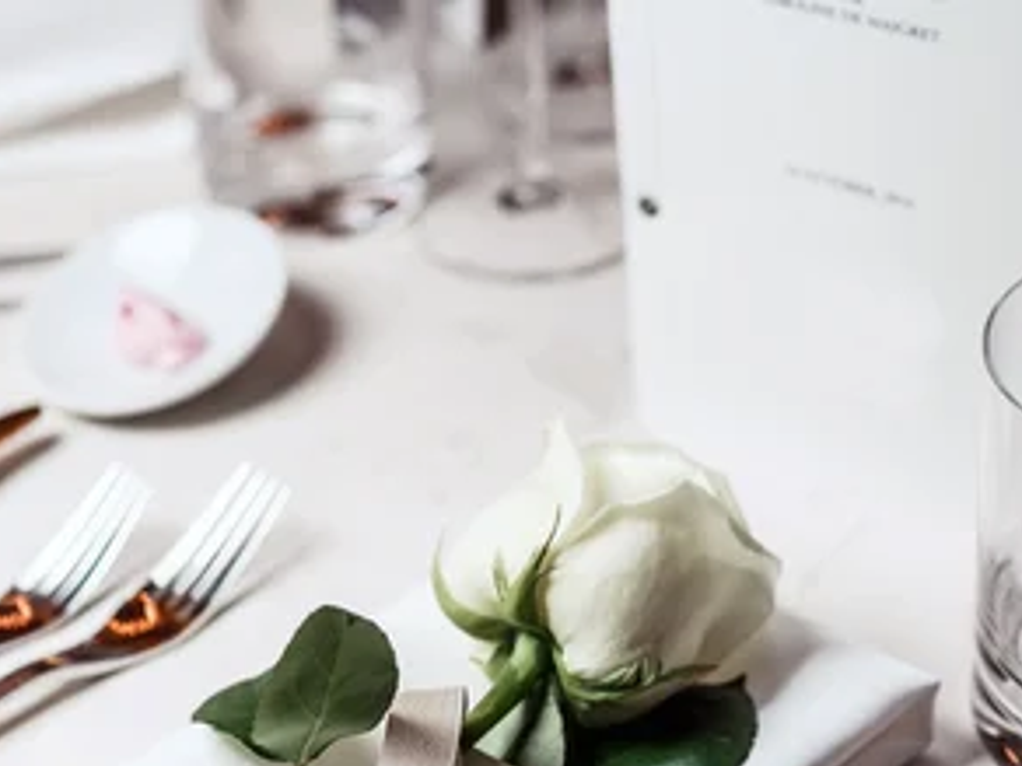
I need the length of the small white saucer at (176, 278). Use centimetres. Digits only.

7.0

What depth would a depth sensor at the camera report for the small white saucer at (176, 278) (centimetres)? Digits only.

78.4

